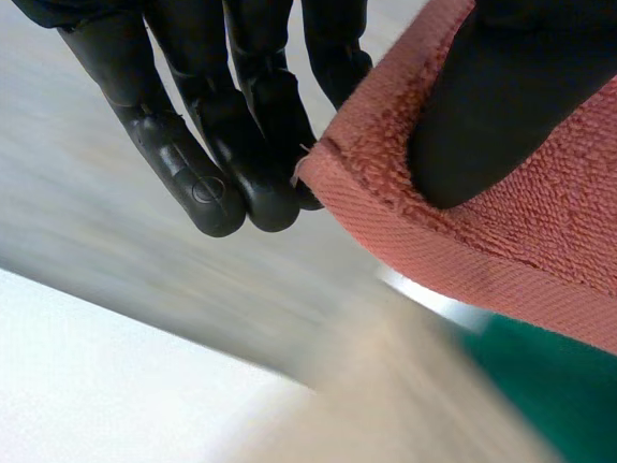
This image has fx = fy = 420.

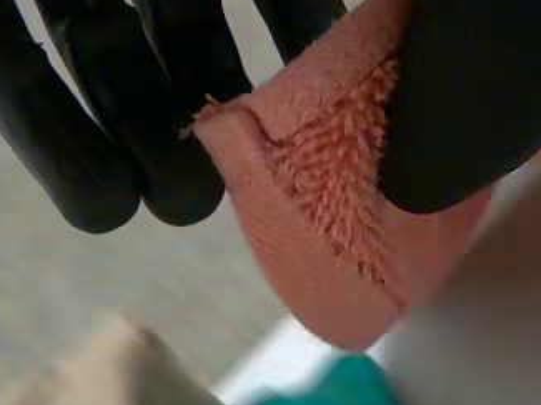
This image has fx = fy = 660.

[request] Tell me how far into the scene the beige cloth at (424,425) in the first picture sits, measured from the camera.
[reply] 19.8 cm.
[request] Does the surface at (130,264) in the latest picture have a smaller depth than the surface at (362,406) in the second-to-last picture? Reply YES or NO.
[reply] NO.
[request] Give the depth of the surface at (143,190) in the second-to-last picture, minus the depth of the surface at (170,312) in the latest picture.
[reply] -10.7 cm.
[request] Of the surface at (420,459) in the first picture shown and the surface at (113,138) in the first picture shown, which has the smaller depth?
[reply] The surface at (420,459) in the first picture shown.
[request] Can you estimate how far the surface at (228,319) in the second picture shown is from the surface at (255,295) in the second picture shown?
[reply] 3.6 cm.
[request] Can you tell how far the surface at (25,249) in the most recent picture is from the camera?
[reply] 58.2 cm.
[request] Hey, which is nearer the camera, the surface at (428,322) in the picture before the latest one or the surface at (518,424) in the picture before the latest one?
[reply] The surface at (518,424) in the picture before the latest one.
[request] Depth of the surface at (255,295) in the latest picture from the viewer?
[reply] 65.8 cm.
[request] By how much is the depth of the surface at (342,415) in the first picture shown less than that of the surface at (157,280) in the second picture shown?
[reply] 39.0 cm.
